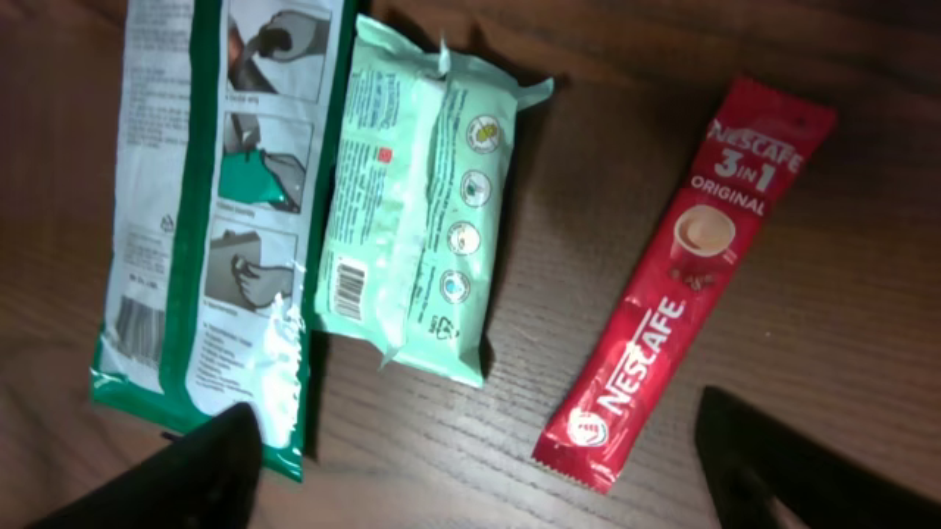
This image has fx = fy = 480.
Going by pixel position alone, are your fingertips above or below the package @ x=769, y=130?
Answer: Below
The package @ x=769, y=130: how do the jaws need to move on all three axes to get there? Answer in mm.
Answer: right 97; up 47; forward 86
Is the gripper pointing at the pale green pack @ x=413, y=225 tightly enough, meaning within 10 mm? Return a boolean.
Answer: False
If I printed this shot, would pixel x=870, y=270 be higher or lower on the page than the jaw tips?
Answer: Higher
